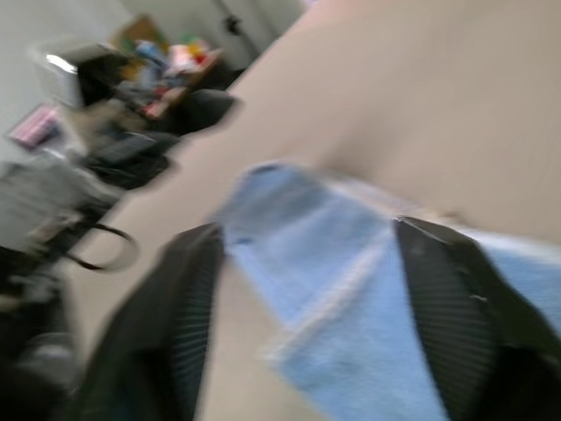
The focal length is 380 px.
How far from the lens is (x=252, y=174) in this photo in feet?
1.283

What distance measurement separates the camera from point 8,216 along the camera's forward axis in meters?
0.286

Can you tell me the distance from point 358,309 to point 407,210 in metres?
0.073

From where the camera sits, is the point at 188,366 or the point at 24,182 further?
the point at 24,182

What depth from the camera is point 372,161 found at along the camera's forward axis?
29.5 cm

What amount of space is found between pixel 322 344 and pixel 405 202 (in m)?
0.104

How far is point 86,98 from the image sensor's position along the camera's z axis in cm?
26.6

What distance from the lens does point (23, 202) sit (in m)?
0.292

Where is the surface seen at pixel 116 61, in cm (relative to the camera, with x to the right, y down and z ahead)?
(-12.3, -11.2, 28.1)

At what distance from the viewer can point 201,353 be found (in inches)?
3.00

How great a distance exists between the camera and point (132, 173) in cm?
24.0

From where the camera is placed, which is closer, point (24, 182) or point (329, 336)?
point (329, 336)

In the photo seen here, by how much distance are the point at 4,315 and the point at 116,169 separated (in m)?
0.179

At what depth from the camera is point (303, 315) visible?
230 millimetres

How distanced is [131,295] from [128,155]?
186 mm

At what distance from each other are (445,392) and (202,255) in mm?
56

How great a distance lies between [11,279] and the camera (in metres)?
0.296

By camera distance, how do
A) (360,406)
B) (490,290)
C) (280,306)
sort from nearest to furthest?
(490,290), (360,406), (280,306)

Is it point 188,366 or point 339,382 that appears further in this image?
point 339,382

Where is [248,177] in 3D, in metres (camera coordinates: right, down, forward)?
(-0.033, -0.034, 0.394)

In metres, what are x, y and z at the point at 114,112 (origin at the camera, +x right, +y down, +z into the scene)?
(-0.123, -0.073, 0.280)

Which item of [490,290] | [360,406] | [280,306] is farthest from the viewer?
[280,306]
